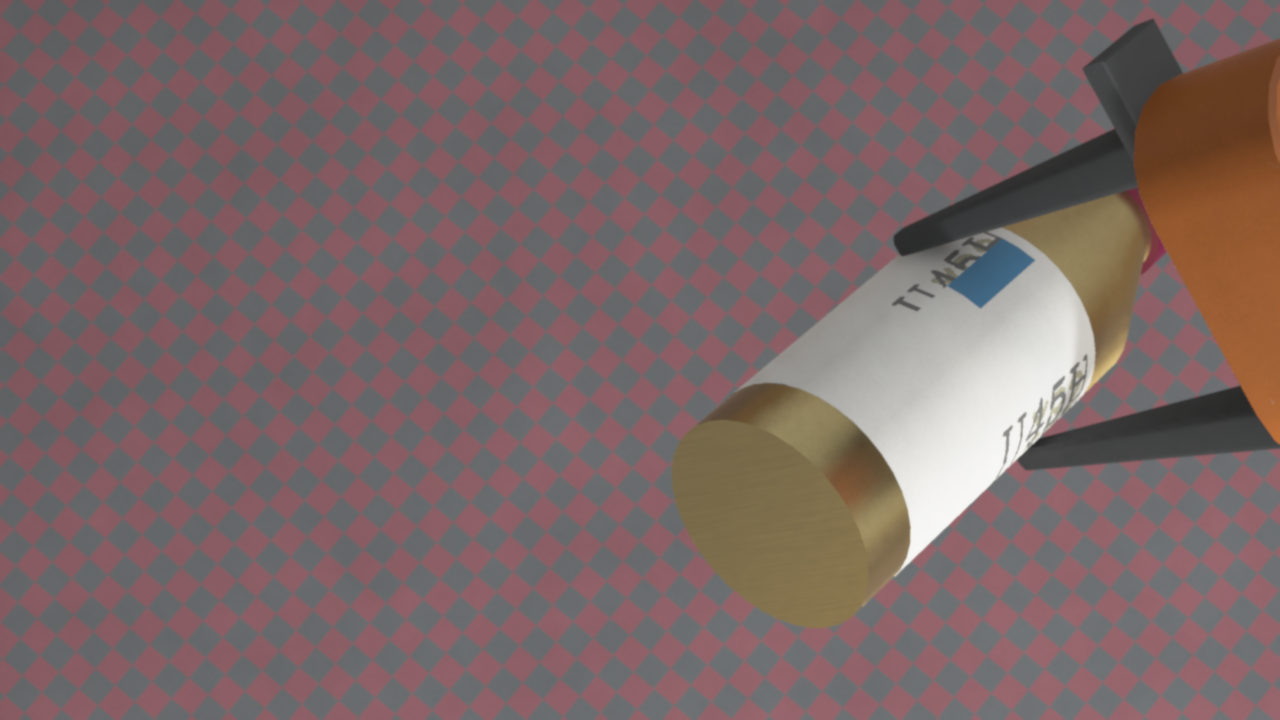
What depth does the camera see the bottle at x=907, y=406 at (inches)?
21.5 inches
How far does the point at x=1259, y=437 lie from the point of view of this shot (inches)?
21.2 inches
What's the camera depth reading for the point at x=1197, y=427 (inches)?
21.7 inches
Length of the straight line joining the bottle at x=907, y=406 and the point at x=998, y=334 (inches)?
1.3 inches
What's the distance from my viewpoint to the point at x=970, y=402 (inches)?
21.9 inches
